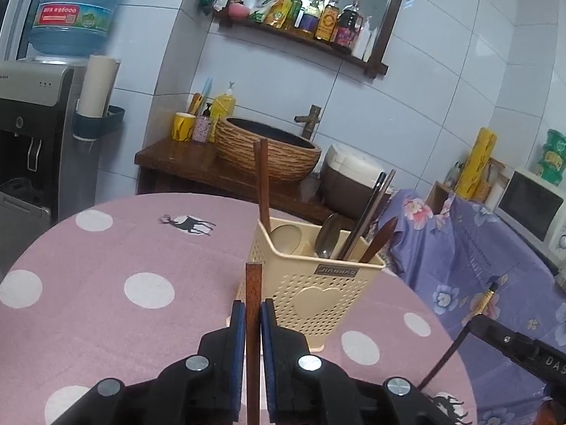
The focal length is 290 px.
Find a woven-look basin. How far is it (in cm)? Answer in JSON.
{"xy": [293, 156], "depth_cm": 85.5}
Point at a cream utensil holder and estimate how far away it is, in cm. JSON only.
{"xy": [313, 291], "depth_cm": 28.6}
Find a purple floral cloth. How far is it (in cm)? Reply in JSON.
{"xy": [448, 255], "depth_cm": 92.9}
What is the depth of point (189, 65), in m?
0.99
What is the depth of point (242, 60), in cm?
107.1
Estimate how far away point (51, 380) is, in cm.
20.6
